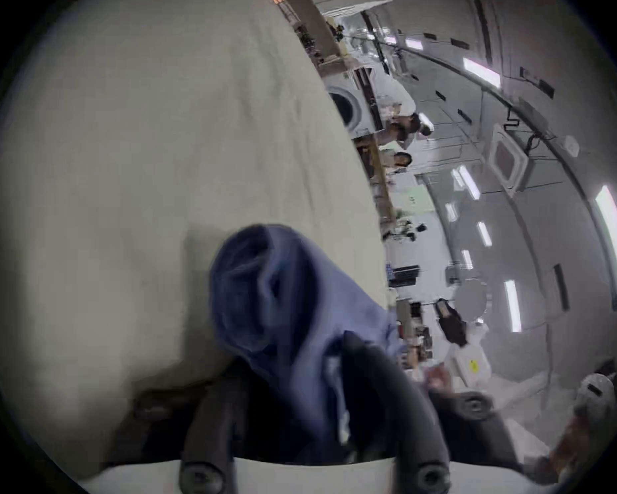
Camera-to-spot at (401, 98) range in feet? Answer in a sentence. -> I'd say 4.5 ft.
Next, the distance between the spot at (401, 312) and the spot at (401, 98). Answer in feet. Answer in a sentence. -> I'd say 11.8 ft.
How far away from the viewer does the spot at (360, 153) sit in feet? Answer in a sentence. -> Its depth is about 7.4 ft.
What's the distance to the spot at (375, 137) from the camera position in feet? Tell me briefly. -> 4.6 ft from the camera.
